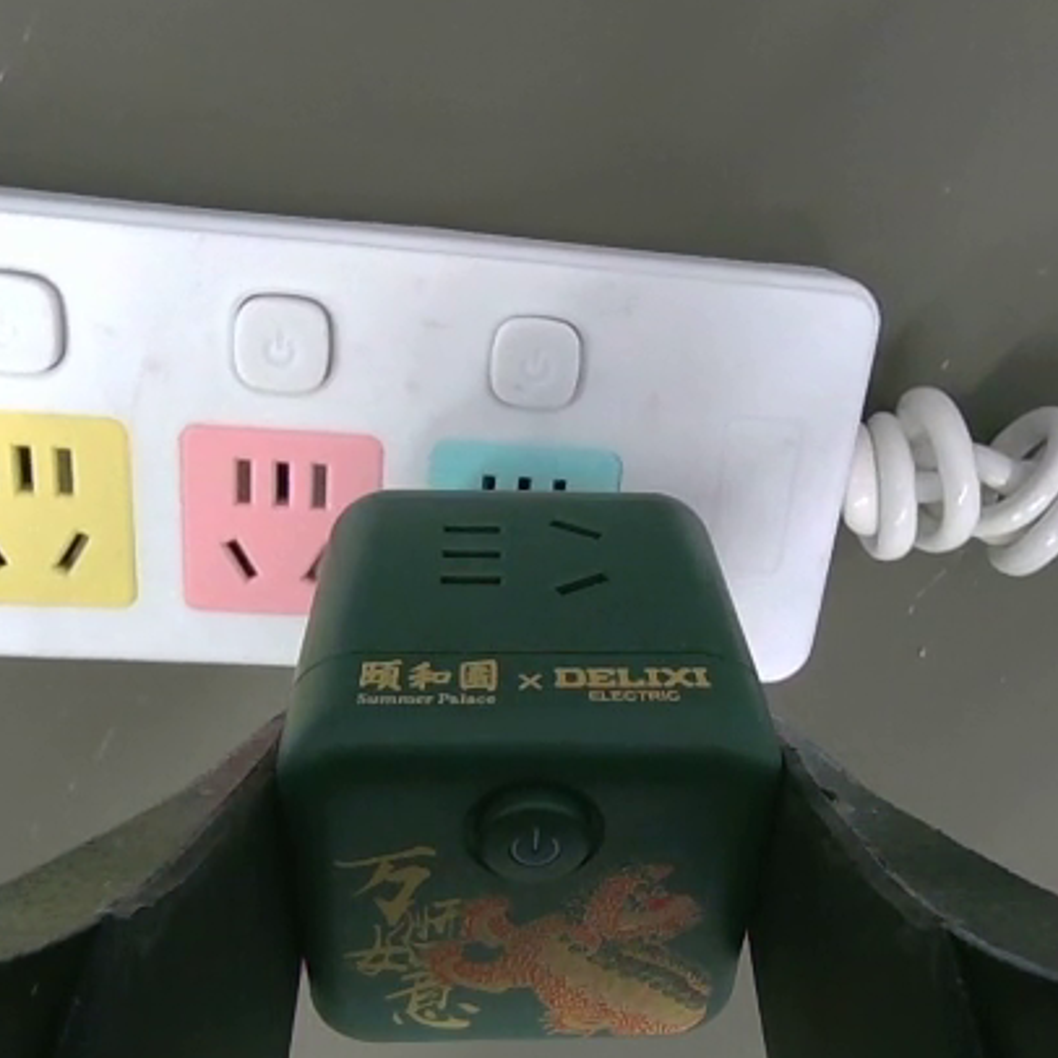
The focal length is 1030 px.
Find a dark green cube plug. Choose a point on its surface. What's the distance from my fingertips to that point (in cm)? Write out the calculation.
Where the fingertips would meet: pixel (534, 734), depth ≈ 14.9 cm
Dark green cube plug: pixel (535, 767), depth ≈ 10.9 cm
Forward = object depth − fingertip depth = 10.9 − 14.9 = -4.0 cm
Right of the fingertips ≈ 0.1 cm
Down from the fingertips ≈ -0.2 cm
Distance = √(forward² + right² + down²) = √((-4.0)² + 0.1² + (-0.2)²) = 4.0 cm
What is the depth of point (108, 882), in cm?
8.6
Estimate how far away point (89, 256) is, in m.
0.155
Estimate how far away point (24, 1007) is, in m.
0.061
